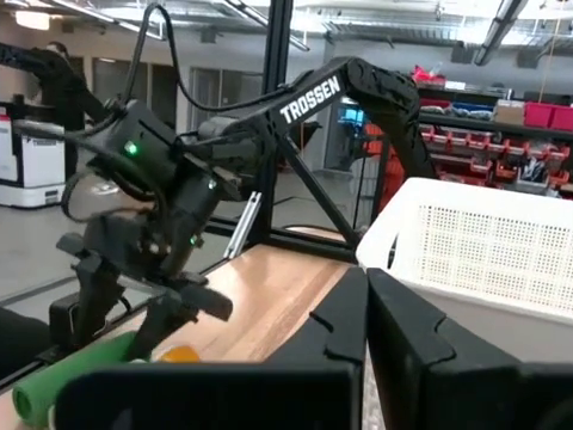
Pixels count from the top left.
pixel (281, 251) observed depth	755 mm
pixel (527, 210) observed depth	331 mm
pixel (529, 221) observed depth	331 mm
